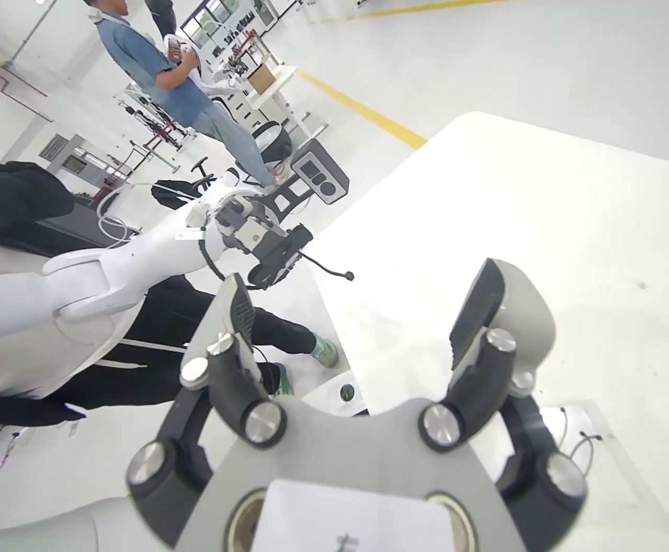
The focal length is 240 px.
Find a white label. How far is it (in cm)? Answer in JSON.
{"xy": [303, 516], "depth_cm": 4.4}
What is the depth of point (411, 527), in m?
0.042
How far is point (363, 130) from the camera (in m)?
2.172
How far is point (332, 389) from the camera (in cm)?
75.9
